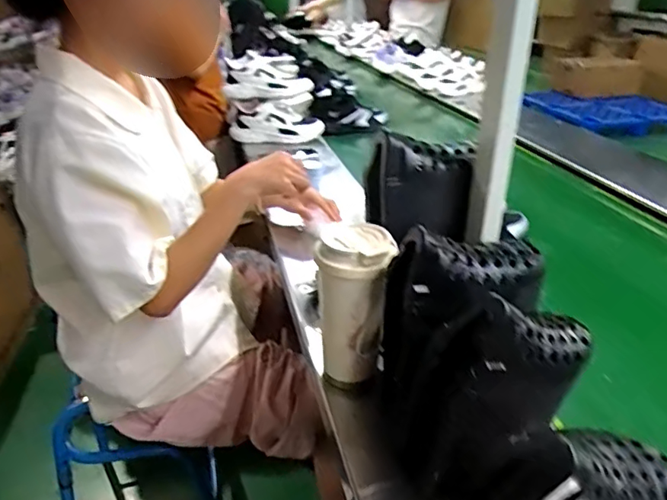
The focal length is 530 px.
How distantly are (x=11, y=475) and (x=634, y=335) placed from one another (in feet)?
5.197

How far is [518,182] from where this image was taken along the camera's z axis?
47.16 inches

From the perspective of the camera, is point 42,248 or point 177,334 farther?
point 177,334

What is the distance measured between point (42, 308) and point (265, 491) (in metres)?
1.167

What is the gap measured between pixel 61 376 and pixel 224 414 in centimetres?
98.5

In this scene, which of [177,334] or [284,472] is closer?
[177,334]

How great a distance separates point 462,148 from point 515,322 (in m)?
0.243

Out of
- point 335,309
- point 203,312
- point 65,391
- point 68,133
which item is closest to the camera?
point 335,309

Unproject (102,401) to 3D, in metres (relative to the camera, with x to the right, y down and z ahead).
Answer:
(-0.395, 0.259, 0.904)

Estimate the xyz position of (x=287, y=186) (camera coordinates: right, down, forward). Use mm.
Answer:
(-69, -95, 792)

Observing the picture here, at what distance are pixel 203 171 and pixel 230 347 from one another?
0.369 meters

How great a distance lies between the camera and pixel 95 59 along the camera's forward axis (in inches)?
34.81

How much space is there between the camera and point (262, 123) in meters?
1.485

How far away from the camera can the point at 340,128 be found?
1700 millimetres

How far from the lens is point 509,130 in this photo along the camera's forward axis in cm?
51.7

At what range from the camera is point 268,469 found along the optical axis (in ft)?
4.300

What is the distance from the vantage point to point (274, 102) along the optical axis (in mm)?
1539

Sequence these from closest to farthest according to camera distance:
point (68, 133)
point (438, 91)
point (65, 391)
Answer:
1. point (68, 133)
2. point (65, 391)
3. point (438, 91)

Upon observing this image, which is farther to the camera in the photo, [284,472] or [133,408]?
[284,472]

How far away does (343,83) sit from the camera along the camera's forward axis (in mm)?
2199

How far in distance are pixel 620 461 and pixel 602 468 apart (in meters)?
0.032

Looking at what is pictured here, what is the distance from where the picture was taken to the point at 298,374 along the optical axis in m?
0.920

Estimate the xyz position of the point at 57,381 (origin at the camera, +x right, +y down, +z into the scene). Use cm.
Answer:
(-84.6, 40.3, 161.9)
